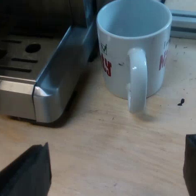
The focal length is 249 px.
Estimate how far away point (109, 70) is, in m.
0.290
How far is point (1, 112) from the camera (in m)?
0.294
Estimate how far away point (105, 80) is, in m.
0.315
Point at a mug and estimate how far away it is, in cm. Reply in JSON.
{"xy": [134, 49], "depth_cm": 25.1}
